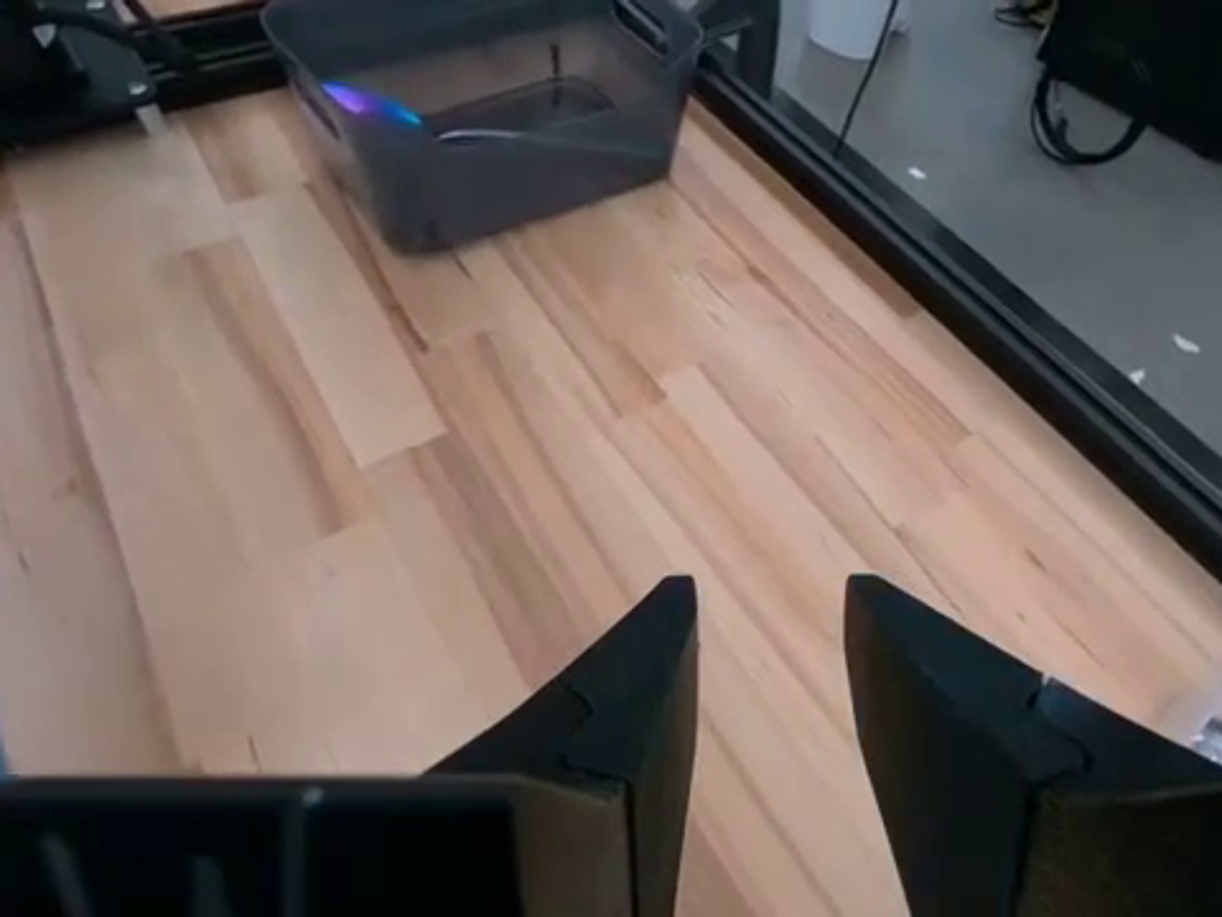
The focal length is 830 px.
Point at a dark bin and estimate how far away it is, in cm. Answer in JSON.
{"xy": [492, 103], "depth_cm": 52.4}
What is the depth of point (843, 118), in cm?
208.4
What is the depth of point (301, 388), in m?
0.379
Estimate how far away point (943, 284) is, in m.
0.439
